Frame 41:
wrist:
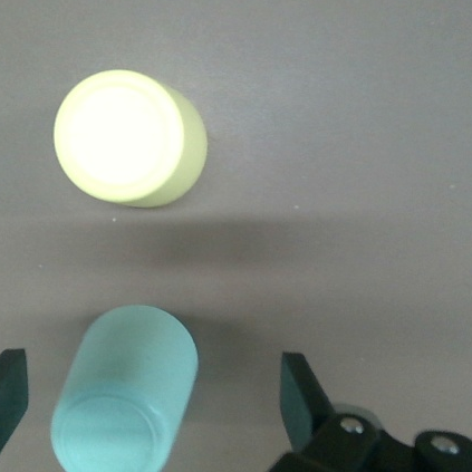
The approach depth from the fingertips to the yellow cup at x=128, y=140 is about 3 cm.
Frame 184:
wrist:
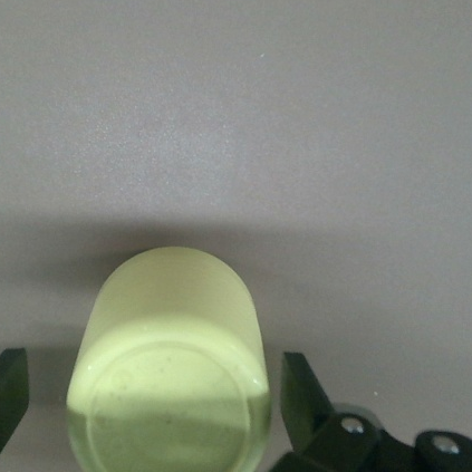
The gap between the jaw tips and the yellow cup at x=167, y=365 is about 5 cm.
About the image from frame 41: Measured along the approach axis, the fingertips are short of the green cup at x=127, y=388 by 2 cm.
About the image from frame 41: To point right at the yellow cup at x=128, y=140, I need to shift 1 cm to the left and 8 cm up.
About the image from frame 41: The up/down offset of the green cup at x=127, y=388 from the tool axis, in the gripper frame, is 2 cm down.
